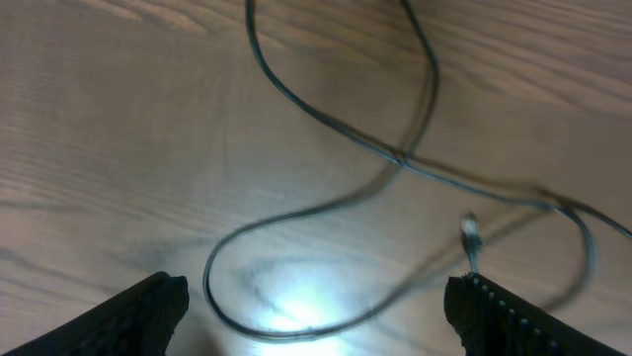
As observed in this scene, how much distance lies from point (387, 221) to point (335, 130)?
9.7 cm

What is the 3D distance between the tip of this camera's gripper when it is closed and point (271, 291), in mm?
223

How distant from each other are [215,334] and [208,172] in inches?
6.06

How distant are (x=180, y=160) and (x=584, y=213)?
0.382 metres

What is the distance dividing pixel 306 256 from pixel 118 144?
0.663 ft

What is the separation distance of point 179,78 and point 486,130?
28.7 centimetres

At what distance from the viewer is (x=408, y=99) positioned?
11.58 inches

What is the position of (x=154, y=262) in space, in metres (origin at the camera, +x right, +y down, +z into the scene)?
(-0.154, 0.078, 0.299)

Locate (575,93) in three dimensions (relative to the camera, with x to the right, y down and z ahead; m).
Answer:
(0.239, -0.079, 0.296)

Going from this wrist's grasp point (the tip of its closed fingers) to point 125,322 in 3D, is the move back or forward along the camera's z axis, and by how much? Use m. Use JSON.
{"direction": "back", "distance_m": 0.023}

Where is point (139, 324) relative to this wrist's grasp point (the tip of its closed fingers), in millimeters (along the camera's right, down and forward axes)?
(-43, 2, -17)

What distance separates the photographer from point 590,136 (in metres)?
0.298

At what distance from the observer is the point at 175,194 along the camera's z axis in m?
0.296

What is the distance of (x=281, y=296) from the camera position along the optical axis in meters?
0.302

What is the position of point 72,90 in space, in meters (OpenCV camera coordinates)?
(-0.225, -0.081, 0.290)

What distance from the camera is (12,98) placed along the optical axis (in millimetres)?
290

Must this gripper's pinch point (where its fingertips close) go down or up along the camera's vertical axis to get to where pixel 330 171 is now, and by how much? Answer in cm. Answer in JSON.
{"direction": "up", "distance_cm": 4.0}

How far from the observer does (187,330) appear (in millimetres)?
303

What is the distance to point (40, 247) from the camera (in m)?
0.297

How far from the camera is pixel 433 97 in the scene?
0.966 feet

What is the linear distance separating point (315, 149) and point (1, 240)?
304 millimetres

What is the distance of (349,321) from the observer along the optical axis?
304 mm
